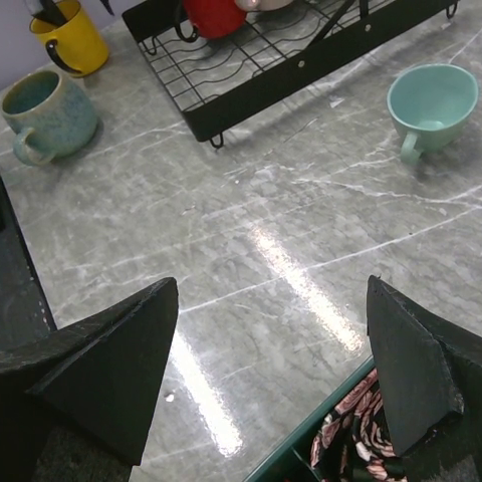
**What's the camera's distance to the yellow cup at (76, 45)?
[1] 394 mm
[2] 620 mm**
[2] 620 mm

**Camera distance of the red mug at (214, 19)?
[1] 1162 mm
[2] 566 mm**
[2] 566 mm

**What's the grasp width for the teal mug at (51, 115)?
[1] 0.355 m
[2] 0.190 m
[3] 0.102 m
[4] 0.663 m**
[3] 0.102 m

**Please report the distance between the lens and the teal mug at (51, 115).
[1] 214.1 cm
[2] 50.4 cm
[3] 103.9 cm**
[2] 50.4 cm

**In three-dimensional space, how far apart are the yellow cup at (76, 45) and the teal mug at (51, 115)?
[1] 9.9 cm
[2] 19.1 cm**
[2] 19.1 cm

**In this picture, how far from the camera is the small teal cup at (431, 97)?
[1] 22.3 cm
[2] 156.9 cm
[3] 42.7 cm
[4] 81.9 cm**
[3] 42.7 cm

